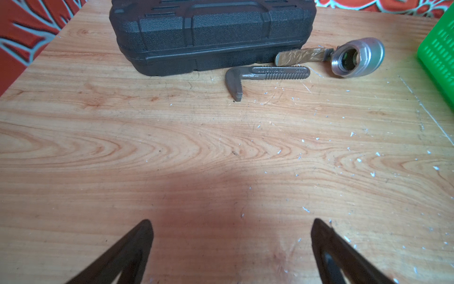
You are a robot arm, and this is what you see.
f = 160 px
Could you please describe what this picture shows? A wood-grain surface holds a dark hard case, a bent ribbed metal piece, a shiny round metal object with a worn flat strip beside it, and part of a green item at the right edge, with two dark gripper fingers at the bottom.
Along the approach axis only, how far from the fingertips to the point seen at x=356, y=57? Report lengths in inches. approx. 6.9 inches
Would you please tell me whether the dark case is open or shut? It looks shut.
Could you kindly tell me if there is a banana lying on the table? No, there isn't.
